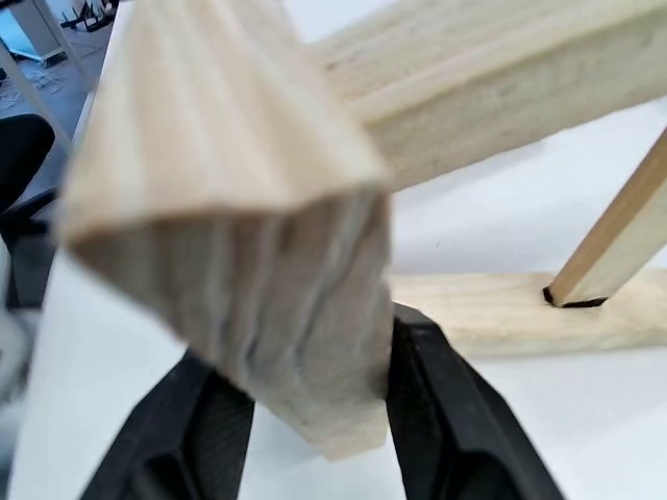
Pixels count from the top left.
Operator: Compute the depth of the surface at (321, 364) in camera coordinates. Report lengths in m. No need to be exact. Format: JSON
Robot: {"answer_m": 0.06}
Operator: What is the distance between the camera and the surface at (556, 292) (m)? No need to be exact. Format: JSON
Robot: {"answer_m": 0.15}
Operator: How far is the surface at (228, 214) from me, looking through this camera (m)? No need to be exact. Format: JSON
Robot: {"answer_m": 0.04}
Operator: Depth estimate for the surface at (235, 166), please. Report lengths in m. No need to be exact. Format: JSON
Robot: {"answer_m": 0.04}
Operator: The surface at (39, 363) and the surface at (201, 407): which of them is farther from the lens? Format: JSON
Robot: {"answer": "surface at (39, 363)"}
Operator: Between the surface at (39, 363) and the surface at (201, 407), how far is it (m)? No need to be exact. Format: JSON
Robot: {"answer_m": 0.21}
